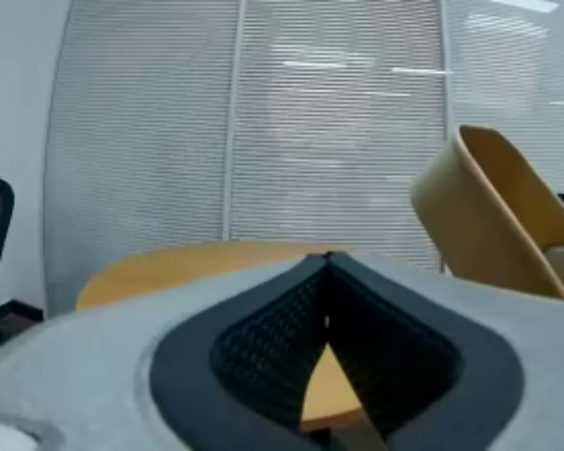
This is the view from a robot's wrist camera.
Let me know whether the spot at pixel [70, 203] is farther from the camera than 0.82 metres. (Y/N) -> Y
